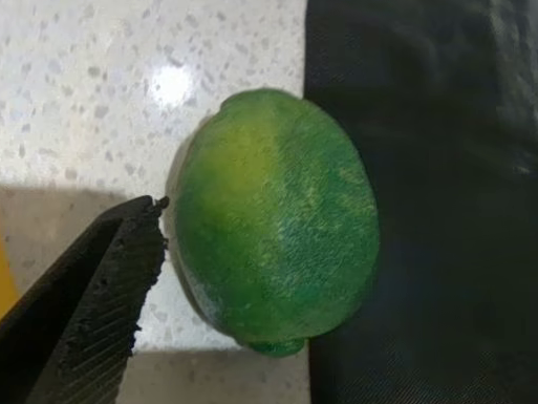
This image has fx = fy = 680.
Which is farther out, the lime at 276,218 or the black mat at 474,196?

black mat

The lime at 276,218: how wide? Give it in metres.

0.080

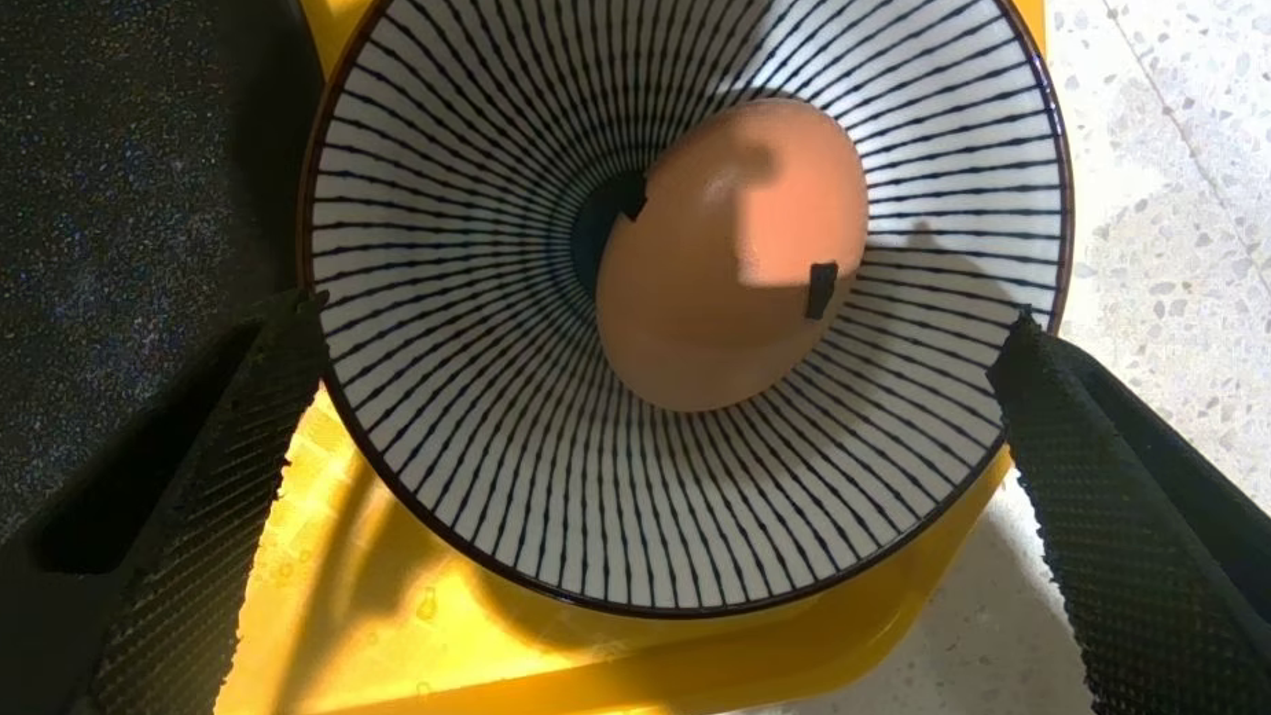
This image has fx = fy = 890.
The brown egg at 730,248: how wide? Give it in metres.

0.037

